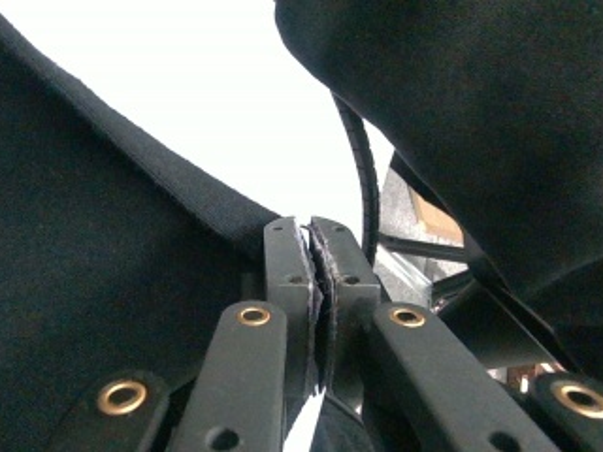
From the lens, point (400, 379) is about 63 millimeters away.
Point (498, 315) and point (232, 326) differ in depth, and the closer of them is point (232, 326).
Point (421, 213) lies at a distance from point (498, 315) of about 1410 millimeters.
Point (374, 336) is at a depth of 73 millimeters.
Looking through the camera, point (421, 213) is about 1692 millimeters away.
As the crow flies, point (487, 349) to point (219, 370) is 335 millimeters.
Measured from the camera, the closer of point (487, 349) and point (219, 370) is point (219, 370).
